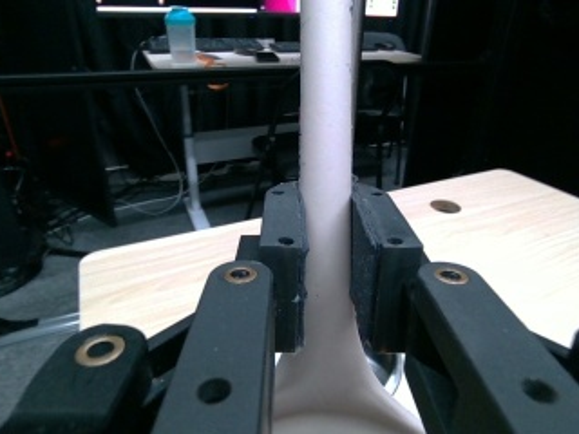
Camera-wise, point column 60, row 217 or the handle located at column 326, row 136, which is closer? the handle located at column 326, row 136
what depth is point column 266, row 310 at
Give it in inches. 2.6 inches
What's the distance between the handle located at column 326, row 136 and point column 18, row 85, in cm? 104.1 centimeters
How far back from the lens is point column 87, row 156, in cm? 150.6 centimeters
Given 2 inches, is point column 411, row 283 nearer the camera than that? no
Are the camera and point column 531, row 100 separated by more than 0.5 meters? yes
